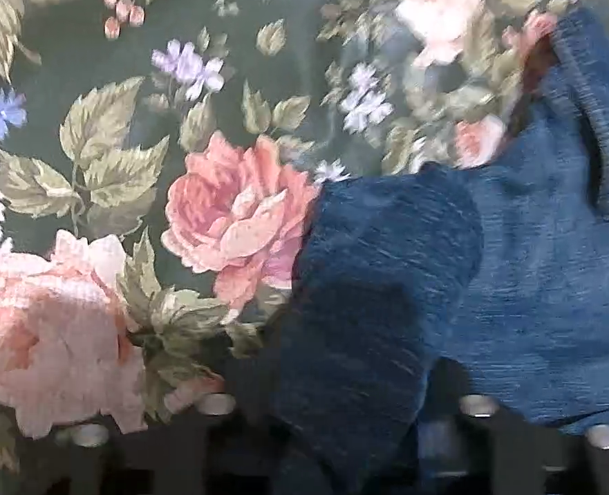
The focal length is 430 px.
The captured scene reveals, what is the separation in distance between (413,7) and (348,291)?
0.138 meters

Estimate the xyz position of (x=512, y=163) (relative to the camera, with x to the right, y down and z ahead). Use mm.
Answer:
(78, -31, 143)

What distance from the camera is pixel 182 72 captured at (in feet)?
0.467

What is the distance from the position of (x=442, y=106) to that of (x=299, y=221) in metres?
0.083

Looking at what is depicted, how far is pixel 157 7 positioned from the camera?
0.139m

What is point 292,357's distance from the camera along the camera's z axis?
0.101 meters

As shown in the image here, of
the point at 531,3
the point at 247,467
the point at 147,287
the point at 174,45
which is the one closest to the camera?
the point at 247,467

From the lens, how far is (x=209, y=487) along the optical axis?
0.209 ft

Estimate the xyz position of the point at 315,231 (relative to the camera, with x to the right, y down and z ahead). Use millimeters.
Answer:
(4, -6, 144)

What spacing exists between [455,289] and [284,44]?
12.0 centimetres

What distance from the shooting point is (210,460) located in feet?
0.232

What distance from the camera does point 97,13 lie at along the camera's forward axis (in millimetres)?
123

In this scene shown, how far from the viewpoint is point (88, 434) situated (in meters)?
0.072

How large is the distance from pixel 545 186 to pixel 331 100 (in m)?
0.092

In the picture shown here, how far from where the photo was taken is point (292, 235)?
14.8cm

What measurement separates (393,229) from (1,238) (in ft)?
0.381

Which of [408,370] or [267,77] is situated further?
[267,77]

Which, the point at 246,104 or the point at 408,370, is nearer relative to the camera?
the point at 408,370

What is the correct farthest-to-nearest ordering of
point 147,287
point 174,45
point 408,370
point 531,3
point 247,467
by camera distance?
point 531,3 > point 174,45 > point 147,287 > point 408,370 > point 247,467

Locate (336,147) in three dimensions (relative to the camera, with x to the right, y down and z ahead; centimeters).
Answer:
(1.2, -3.9, 16.1)

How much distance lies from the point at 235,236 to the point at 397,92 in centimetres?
9.2

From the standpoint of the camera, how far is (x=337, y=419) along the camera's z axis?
0.293 ft

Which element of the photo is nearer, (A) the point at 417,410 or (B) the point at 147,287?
(A) the point at 417,410
